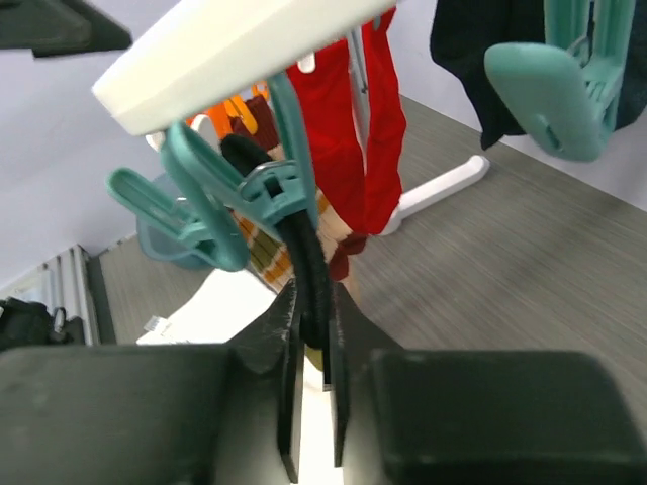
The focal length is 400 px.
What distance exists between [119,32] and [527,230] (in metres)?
0.517

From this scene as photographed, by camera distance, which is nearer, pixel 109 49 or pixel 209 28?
pixel 209 28

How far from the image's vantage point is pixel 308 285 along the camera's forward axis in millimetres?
115

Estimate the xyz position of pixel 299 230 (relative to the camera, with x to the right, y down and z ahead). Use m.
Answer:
(-0.007, -0.003, 0.110)

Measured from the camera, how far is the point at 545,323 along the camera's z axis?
454 mm

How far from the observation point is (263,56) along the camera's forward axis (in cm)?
8.7

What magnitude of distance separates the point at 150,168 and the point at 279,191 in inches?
31.55

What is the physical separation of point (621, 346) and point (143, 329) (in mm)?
640

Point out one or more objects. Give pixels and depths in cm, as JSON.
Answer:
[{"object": "teal clip", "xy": [273, 187], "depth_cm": 10.6}]

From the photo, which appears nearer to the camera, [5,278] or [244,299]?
[244,299]

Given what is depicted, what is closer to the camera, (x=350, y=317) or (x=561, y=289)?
(x=350, y=317)

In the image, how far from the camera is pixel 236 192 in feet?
0.347

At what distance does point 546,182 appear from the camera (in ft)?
1.912

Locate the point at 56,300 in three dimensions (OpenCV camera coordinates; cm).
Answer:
(-50.1, 10.9, 72.9)

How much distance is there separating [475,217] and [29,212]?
0.806 m

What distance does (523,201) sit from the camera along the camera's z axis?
22.53 inches

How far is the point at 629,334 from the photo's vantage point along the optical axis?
421mm

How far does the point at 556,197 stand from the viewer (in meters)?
0.560
